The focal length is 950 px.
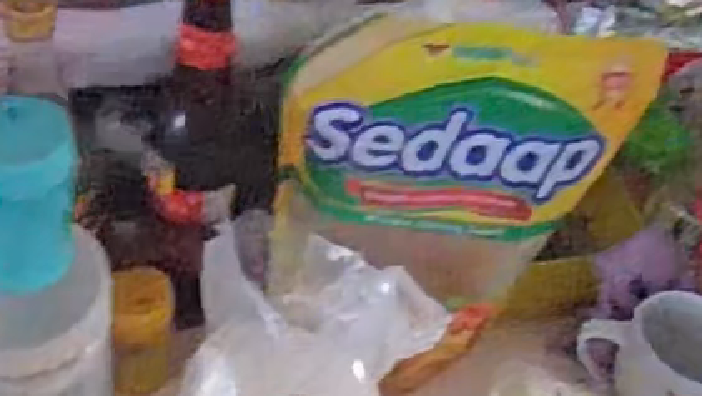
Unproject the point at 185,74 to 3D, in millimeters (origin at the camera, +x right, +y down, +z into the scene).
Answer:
(-102, -76, 574)

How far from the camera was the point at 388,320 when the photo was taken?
1.764 feet

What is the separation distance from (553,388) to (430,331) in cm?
12.6

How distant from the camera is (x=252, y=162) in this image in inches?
24.14

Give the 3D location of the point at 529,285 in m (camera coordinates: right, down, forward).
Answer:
(0.122, 0.060, 0.673)

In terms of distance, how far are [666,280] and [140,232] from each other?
1.212 feet

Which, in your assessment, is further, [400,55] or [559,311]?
[559,311]

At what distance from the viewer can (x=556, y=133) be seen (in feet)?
1.812

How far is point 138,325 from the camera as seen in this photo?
0.614 meters

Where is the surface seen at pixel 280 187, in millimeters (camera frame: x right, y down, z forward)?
(-46, -7, 600)

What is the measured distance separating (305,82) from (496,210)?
0.143 metres

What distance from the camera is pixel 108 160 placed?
578 mm

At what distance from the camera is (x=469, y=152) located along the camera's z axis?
21.82 inches

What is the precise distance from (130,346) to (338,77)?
0.235 m

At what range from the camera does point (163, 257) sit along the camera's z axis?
2.021 ft

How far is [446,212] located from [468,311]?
0.082 m

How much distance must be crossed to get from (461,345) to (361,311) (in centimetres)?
17.2

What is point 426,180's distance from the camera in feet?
1.836

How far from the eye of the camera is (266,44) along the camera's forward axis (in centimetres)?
58.9

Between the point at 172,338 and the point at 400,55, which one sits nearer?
the point at 400,55
